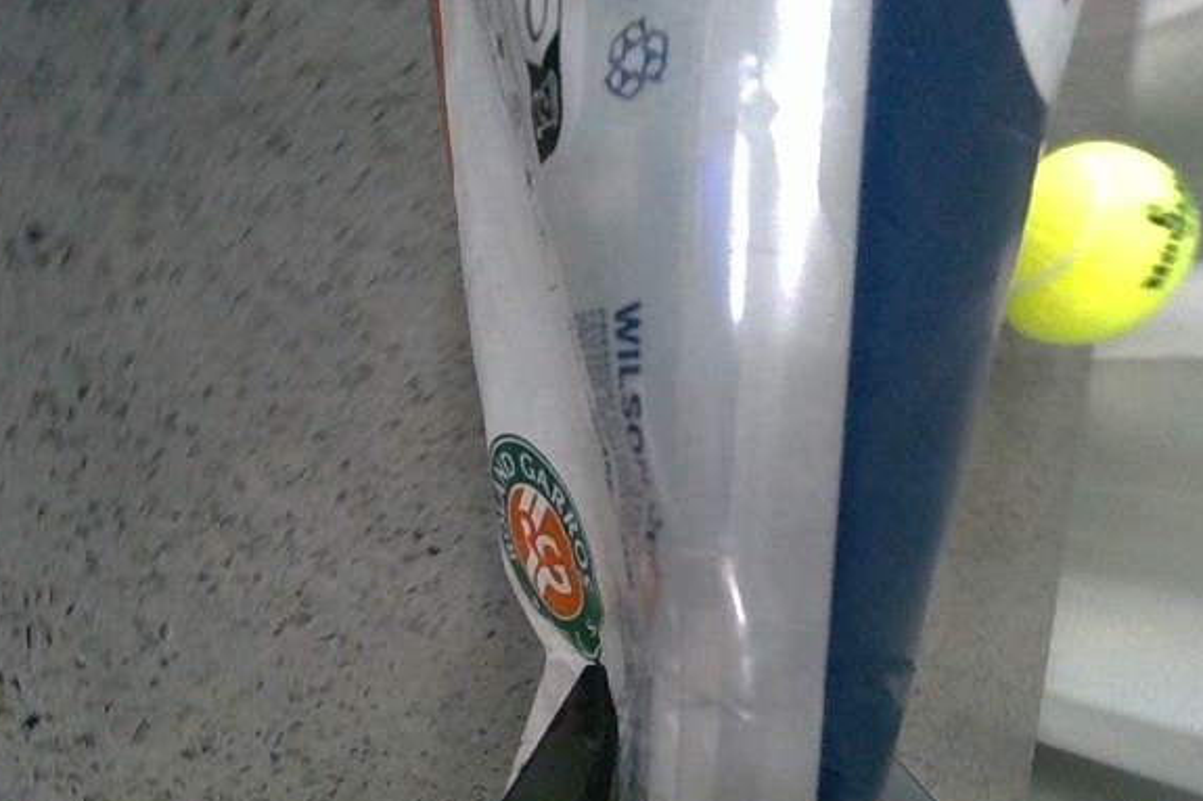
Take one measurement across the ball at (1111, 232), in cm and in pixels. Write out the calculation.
Actual span: about 6.5 cm
Edges: (1088, 343), (1130, 147)
Span in the image = sqrt((1130 - 1088)^2 + (343 - 147)^2) = 200 px
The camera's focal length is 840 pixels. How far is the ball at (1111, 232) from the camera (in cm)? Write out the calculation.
Distance from the camera = focal length * actual span / span in the image = 840 * 6.5 / 200 = 27.3 cm
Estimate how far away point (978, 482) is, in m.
0.34
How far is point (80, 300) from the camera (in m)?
0.14
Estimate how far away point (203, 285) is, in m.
0.15
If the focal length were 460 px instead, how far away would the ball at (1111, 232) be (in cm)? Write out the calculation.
Distance from the camera = focal length * actual span / span in the image = 460 * 6.5 / 200 = 14.9 cm
